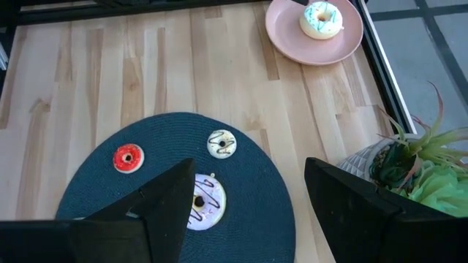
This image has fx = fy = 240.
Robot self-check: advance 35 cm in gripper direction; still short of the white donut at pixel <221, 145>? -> No
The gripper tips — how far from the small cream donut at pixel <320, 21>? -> That's about 17.3 in.
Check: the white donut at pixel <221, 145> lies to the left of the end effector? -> Yes
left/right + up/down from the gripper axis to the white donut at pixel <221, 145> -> The alignment correction needed for the white donut at pixel <221, 145> in the end effector's frame is 1.1 in to the left and 4.3 in down.
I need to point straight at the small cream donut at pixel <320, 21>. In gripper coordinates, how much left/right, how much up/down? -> Go 6.2 in to the right and 3.6 in up.
